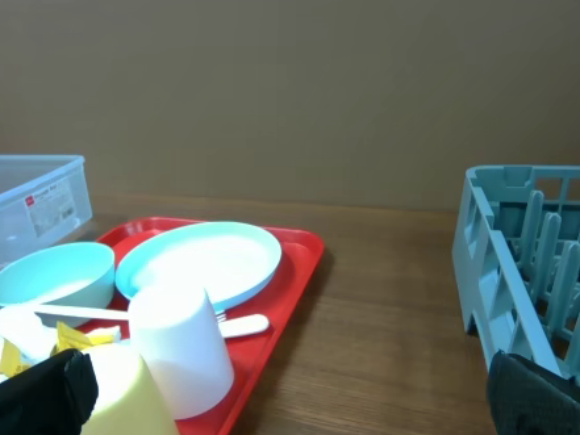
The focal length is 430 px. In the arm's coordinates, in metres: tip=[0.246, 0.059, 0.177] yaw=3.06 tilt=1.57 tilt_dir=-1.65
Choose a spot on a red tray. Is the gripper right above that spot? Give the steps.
Red tray: at (204, 431)
Where the gripper would land: below the picture
Error right in the picture ≈ -0.075 m
Error up in the picture ≈ 0.138 m
Picture right, in the arm's axes = (cos(yaw), sin(yaw)) = (cos(3.06), sin(3.06)) = (-0.997, 0.082)
Picture up, in the arm's axes = (-sin(yaw), cos(yaw)) = (-0.082, -0.997)
Move = error right * picture right + error up * picture up = -0.075 * (-0.997, 0.082) + 0.138 * (-0.082, -0.997) = (0.063, -0.144) m
New position = tip + move = (0.246, 0.059) + (0.063, -0.144) = (0.309, -0.085) m
Length of the move = sqrt(0.063^2 + (-0.144)^2) = 0.157 m
Lined up (within 0.02 m)? 0.157 >= 0.02, so no
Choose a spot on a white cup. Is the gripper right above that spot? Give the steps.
White cup: at (174, 333)
Where the gripper would land: below the picture
Error right in the picture ≈ -0.088 m
Error up in the picture ≈ 0.157 m
Picture right, in the arm's axes = (cos(yaw), sin(yaw)) = (cos(3.06), sin(3.06)) = (-0.997, 0.082)
Picture up, in the arm's axes = (-sin(yaw), cos(yaw)) = (-0.082, -0.997)
Move = error right * picture right + error up * picture up = -0.088 * (-0.997, 0.082) + 0.157 * (-0.082, -0.997) = (0.075, -0.164) m
New position = tip + move = (0.246, 0.059) + (0.075, -0.164) = (0.321, -0.105) m
Length of the move = sqrt(0.075^2 + (-0.164)^2) = 0.180 m
Lined up (within 0.02 m)? 0.180 >= 0.02, so no
